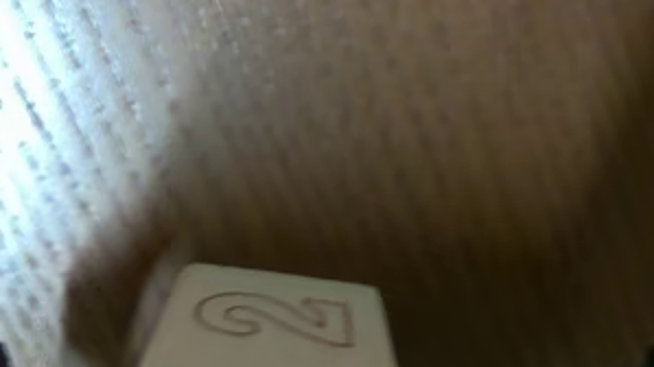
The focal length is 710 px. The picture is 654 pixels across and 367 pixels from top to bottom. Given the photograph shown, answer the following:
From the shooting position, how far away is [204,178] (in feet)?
0.334

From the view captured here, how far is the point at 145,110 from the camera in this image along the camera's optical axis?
3.90 inches

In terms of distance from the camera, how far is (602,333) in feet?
0.360

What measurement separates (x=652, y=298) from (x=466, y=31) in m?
0.050

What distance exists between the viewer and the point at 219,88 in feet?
0.322

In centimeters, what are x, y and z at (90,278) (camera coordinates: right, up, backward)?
(-3.5, -1.4, -10.6)

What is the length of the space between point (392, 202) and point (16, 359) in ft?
0.203

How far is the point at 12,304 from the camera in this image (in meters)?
0.107

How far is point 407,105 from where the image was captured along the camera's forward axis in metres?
0.100

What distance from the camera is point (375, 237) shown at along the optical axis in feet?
0.344

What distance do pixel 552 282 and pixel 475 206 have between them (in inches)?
0.67

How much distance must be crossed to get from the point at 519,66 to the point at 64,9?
0.063 metres

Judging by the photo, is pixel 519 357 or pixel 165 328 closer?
pixel 165 328

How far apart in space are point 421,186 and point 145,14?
46 mm

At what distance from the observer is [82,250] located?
104 mm

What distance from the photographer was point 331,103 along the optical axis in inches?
3.91

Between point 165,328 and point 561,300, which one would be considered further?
point 561,300

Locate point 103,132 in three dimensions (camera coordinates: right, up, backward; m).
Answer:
(-0.032, 0.007, -0.100)

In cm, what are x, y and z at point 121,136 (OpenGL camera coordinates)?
(-2.9, 0.7, -10.0)

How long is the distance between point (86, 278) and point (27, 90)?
29mm

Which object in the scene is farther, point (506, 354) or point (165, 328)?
point (506, 354)
